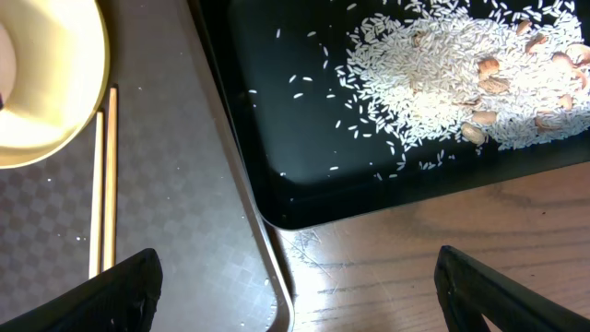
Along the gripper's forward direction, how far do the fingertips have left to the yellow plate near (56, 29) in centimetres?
Approx. 17.6 cm.
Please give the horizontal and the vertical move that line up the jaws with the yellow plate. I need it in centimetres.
Correction is 18.1 cm left and 7.1 cm up.
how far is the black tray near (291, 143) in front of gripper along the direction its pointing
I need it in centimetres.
15.3 cm from the fingertips.
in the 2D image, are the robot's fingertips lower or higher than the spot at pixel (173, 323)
In the 2D image, the robot's fingertips appear higher than the spot at pixel (173, 323).
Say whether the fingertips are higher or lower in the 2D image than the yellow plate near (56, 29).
The fingertips are lower in the 2D image.
